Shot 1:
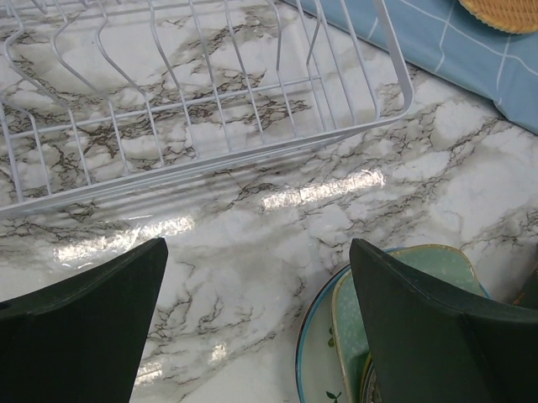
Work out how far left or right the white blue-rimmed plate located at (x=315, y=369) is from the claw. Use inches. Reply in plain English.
My estimate is 1.8 in to the right.

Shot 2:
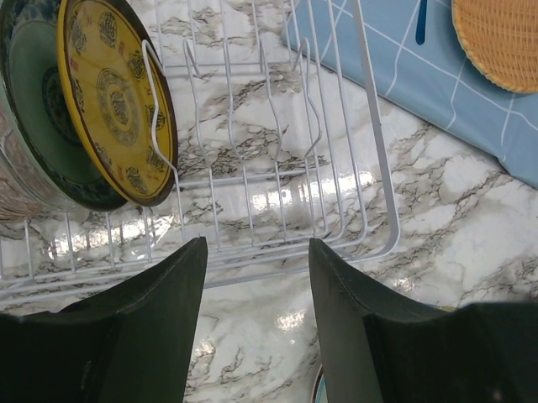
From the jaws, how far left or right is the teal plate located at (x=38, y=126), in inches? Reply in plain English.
5.1 in to the left, more or less.

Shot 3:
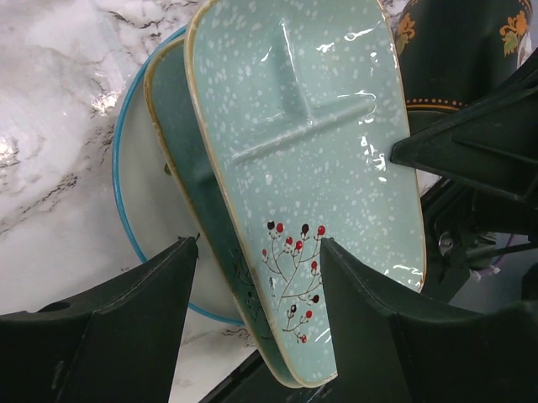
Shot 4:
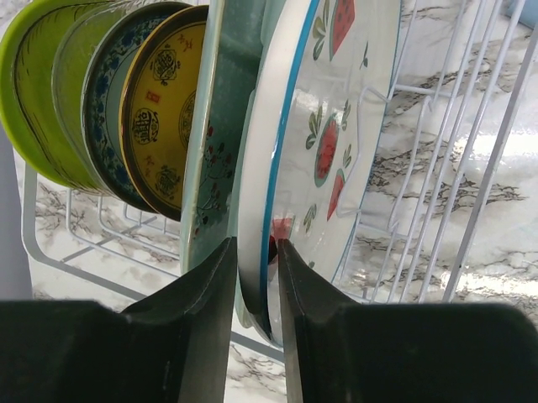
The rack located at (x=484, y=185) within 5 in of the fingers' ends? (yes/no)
No

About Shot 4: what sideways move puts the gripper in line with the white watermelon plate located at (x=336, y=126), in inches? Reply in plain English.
1.6 in to the right.

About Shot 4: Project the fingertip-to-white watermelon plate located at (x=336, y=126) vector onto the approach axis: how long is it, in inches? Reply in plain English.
Something like 2.4 in.

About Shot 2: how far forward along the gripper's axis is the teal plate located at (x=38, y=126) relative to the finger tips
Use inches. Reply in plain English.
3.0 in.

